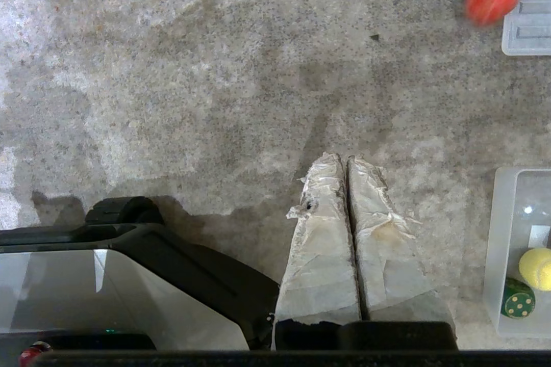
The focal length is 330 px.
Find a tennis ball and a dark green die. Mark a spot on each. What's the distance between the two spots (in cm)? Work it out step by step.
Tennis ball: at (544, 268), depth ≈ 51.3 cm
Dark green die: at (518, 303), depth ≈ 52.9 cm
Gap across the image ≈ 6.6 cm
Depth gap = 52.9 − 51.3 = 1.6 cm
Straight-line distance = √(gap across the image² + depth gap²) = √(6.6² + 1.6²) = 6.8 cm
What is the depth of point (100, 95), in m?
0.548
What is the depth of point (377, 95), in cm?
52.0
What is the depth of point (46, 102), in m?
0.556
